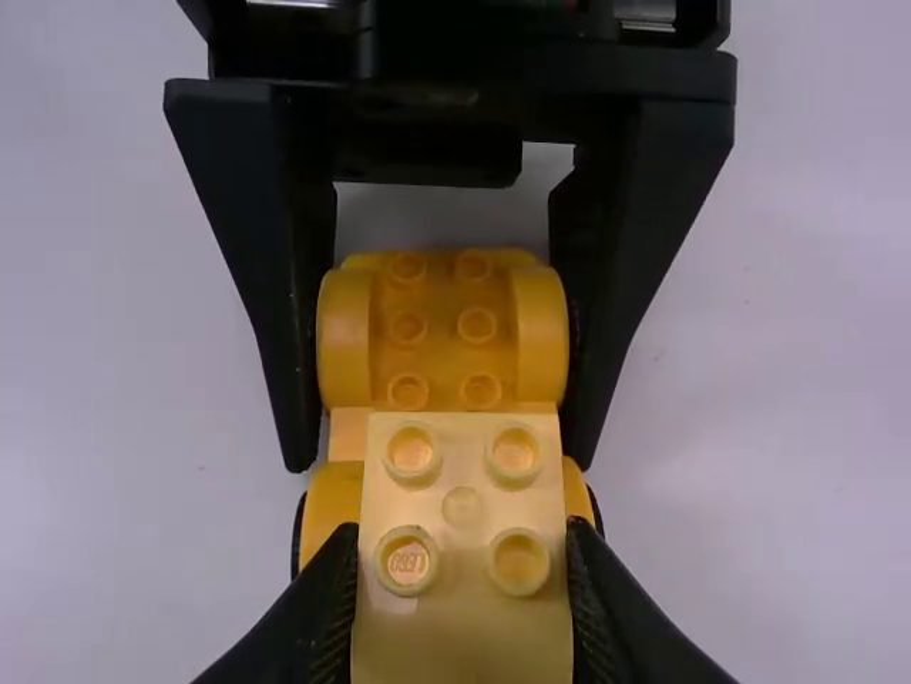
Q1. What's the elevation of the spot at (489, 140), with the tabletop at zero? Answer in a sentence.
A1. The spot at (489, 140) is 1.4 inches above the tabletop.

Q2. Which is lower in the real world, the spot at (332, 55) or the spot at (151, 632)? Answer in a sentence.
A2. Of the spot at (332, 55) and the spot at (151, 632), the spot at (151, 632) is lower.

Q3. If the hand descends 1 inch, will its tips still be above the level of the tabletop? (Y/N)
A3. Y

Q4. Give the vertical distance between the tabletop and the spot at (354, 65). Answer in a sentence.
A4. Measured up from the tabletop, the spot at (354, 65) is at 2.9 inches.

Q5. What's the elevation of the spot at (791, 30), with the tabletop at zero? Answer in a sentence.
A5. Measured up from the tabletop, the spot at (791, 30) is at 0.0 inches.

